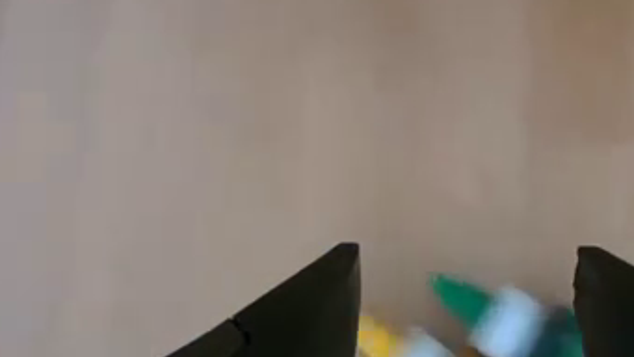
Query: Need to move the gripper toward the green bottle @ [525, 343] — which way sideways should it go?
Result: Right.
Query: Is 5 cm forward too far, in the sense that the gripper's fingertips would go past the green bottle @ [525, 343]? (Y/N)
Result: N.
